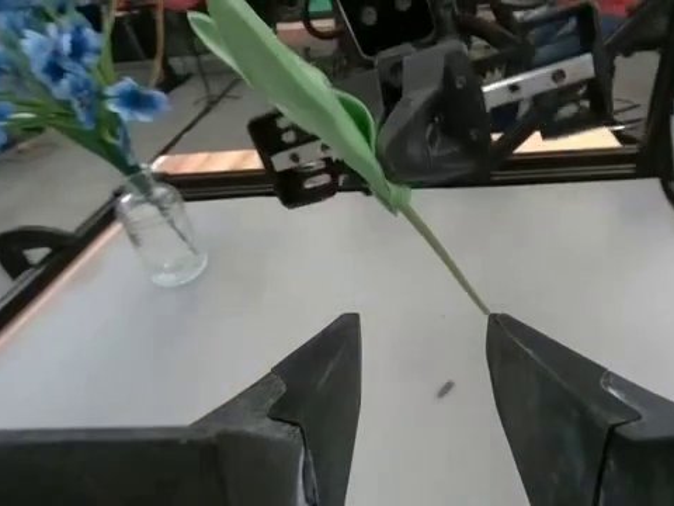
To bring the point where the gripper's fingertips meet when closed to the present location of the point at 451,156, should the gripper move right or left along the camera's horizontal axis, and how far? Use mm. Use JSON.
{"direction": "right", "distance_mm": 31}

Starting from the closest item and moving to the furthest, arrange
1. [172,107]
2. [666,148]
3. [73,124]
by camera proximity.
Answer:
[73,124] < [666,148] < [172,107]

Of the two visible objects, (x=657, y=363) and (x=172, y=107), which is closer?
(x=657, y=363)

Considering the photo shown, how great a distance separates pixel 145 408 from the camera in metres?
0.39

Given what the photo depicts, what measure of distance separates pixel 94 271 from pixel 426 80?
0.50 metres

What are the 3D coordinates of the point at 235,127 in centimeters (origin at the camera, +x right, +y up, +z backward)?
(-73.8, 92.2, -343.3)

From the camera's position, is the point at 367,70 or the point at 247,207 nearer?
the point at 367,70

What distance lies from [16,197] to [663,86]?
3.52 meters

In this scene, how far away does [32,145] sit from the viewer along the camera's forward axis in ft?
12.43

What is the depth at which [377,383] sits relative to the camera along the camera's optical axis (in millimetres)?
366

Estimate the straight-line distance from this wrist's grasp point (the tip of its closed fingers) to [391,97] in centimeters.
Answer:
15.0

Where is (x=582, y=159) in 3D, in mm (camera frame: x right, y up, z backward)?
(323, 123, -569)

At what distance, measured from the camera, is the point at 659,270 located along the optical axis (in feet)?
1.33

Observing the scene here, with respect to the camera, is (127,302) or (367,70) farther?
(127,302)

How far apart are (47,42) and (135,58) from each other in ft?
16.97

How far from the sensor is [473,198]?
0.55 metres

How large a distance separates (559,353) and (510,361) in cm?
1.1

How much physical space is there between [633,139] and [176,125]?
3.57 metres

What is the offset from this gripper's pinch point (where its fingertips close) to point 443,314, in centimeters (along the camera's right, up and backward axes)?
(7.7, -3.6, -30.5)

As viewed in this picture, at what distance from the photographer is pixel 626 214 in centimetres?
48.1

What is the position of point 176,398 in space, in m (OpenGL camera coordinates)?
(-0.133, -0.122, -0.393)

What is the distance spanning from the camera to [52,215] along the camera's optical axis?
9.078 ft

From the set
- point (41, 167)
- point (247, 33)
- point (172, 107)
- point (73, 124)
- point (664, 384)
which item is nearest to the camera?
point (247, 33)

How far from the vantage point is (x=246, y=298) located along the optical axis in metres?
0.48

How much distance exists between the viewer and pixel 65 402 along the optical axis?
0.41 metres

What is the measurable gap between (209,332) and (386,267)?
186mm

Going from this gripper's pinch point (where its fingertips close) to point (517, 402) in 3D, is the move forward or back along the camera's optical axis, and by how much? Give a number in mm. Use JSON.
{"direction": "back", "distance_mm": 24}
